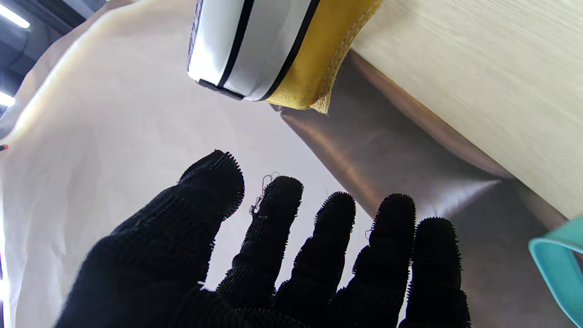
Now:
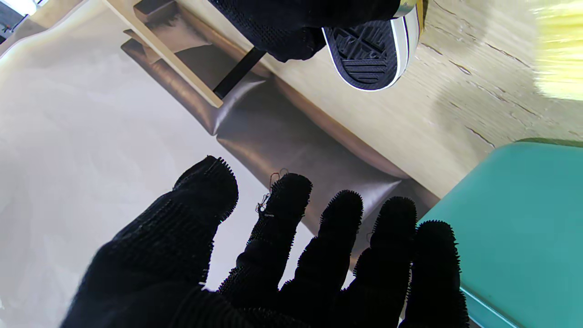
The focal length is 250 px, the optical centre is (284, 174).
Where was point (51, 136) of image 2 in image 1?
[126, 99]
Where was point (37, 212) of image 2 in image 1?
[106, 168]
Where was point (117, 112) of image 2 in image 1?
[187, 81]
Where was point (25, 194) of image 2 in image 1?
[98, 149]
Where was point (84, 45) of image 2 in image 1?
[165, 17]
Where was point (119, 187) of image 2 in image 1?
[180, 153]
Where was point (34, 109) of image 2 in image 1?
[115, 73]
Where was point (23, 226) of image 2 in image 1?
[92, 178]
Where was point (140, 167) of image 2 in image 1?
[202, 135]
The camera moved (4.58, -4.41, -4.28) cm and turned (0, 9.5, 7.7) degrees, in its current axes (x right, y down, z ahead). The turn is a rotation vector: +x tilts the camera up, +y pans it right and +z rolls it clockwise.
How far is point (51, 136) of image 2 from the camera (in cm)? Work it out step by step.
Match in image 1: (126, 99)
Lens distortion: small
Corrected for the turn = (126, 99) rotated by (0, -9.5, -7.7) degrees = (50, 117)
Disparity in y = 117 − 136 = -19 px
Pixels from centre = 117 − 174 = -57 px
Depth = (focal length × move down − pixels from centre × move ahead) ÷ disparity = (250 × (-4.41) − (-57) × (-4.28)) ÷ (-19) = (-1102.5 − 243.96) ÷ (-19) = -1346.46 ÷ (-19) = 70.9 cm
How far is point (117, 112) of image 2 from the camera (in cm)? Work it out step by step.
Match in image 1: (187, 81)
Lens distortion: small
Corrected for the turn = (187, 81) rotated by (0, -9.5, -7.7) degrees = (122, 91)
Disparity in y = 91 − 112 = -21 px
Pixels from centre = 91 − 174 = -83 px
Depth = (focal length × move down − pixels from centre × move ahead) ÷ disparity = (250 × (-4.41) − (-83) × (-4.28)) ÷ (-21) = (-1102.5 − 355.24) ÷ (-21) = -1457.74 ÷ (-21) = 69.4 cm
